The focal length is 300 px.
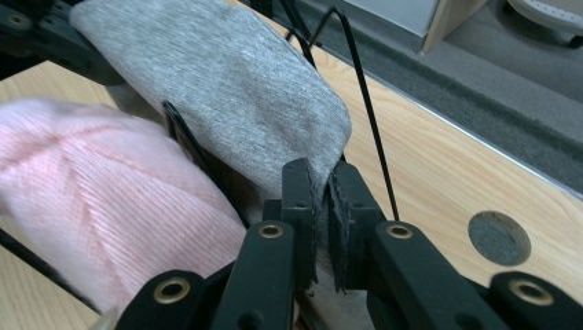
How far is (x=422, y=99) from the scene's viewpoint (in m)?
1.150

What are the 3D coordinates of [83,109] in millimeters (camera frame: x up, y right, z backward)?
(18, -69, -98)

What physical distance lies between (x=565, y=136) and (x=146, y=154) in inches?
53.71

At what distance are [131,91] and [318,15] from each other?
5.078ft

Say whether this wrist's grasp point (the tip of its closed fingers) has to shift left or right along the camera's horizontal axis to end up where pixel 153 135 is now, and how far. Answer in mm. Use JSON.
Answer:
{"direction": "left", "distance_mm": 56}

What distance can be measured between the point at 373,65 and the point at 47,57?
1.275 meters

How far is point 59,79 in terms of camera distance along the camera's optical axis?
0.392 meters

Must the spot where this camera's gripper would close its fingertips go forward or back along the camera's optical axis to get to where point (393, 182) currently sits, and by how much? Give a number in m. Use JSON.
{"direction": "forward", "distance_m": 0.176}

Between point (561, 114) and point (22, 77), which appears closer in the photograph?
point (22, 77)

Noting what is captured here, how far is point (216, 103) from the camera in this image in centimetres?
10.6

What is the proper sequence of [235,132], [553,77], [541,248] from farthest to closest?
[553,77] → [541,248] → [235,132]

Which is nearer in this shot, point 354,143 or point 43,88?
point 354,143

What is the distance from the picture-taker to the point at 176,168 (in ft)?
0.332

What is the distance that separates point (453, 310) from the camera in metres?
0.047

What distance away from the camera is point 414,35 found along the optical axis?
1.275m

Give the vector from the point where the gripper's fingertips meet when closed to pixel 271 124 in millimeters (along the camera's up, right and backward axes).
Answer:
(21, -16, 6)

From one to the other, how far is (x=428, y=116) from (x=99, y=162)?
0.329 m

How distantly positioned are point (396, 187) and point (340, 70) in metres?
0.176

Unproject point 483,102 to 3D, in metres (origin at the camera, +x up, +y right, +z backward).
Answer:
(0.236, 0.730, -1.126)

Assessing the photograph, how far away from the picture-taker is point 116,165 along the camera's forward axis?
0.289ft

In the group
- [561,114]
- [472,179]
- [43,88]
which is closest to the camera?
[472,179]

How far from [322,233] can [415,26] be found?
1406mm

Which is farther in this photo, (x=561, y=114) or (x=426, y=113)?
(x=561, y=114)

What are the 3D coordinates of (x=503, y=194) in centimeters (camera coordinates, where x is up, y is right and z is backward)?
(-2.8, 19.9, -27.7)

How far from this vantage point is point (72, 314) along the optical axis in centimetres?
23.3

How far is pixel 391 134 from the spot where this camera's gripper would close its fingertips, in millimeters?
235

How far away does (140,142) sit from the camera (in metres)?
0.100
